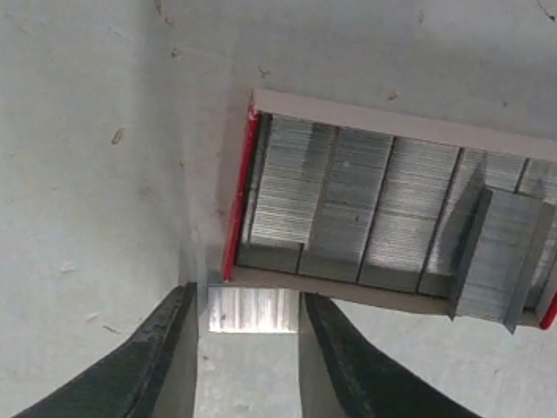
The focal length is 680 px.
### Under 20 cm from the camera, the point at 56,131?
A: No
B: Yes
B: Yes

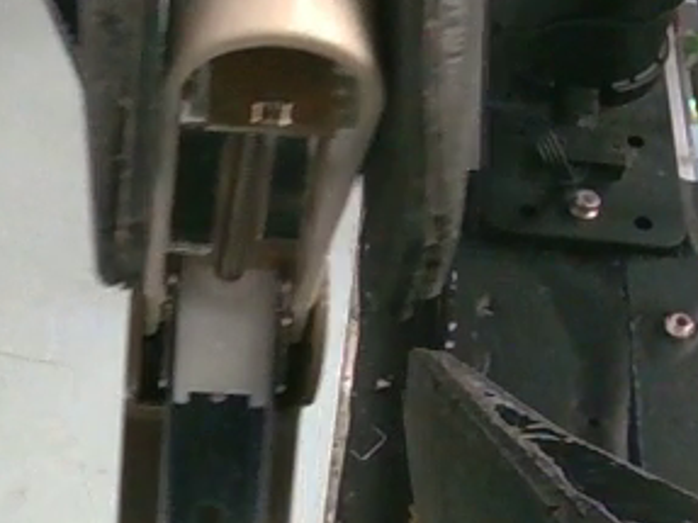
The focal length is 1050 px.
### Under 17 cm from the camera, the point at 49,125?
A: No
B: Yes
A: No

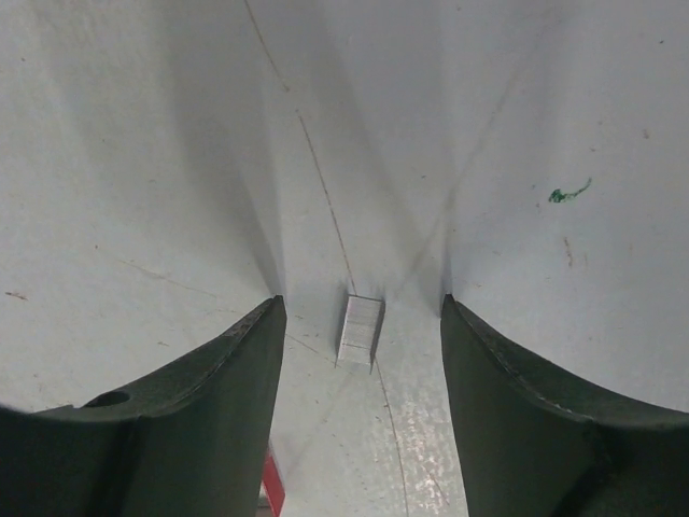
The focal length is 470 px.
### Under 20 cm from the camera, the point at 275,364?
A: No
B: Yes
B: Yes

